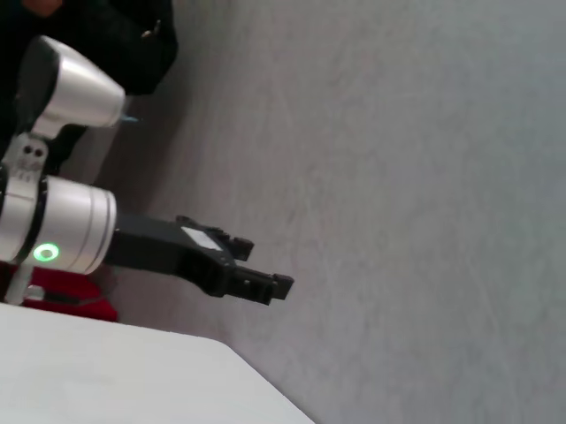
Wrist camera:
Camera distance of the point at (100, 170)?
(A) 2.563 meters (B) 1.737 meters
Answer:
(B)
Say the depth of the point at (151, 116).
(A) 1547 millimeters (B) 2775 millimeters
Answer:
(A)
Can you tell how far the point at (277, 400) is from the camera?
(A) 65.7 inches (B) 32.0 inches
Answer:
(B)
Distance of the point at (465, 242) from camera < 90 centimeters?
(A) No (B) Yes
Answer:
(B)
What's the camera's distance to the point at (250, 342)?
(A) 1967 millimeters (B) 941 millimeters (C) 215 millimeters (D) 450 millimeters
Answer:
(B)
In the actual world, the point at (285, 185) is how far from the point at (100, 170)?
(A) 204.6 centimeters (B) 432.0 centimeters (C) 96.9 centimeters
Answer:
(C)
